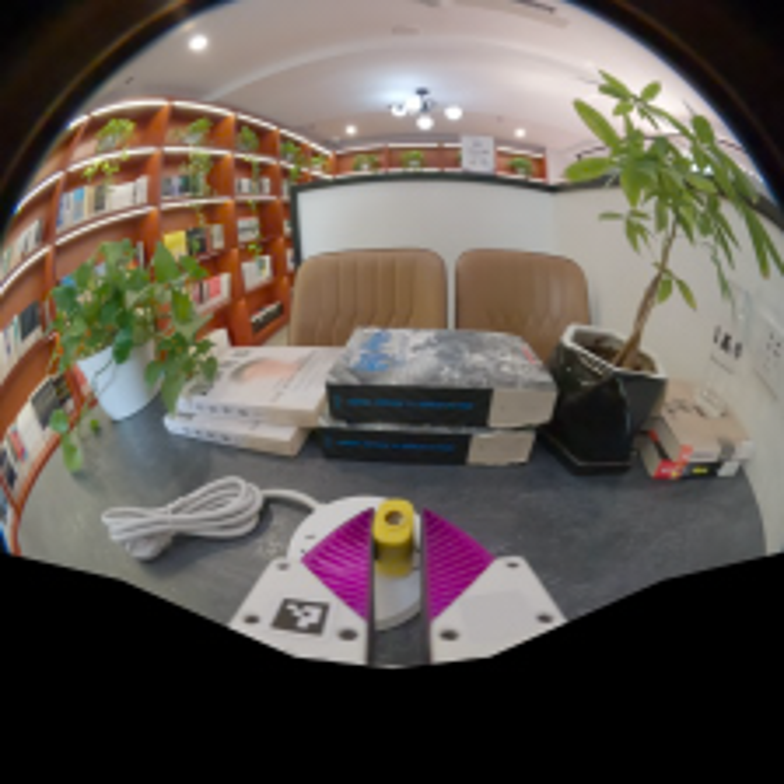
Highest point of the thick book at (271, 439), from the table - 27 millimetres
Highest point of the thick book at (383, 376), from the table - 88 millimetres
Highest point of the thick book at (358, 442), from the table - 42 millimetres
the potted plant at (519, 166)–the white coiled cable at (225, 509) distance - 4973 millimetres
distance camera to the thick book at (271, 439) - 294 millimetres
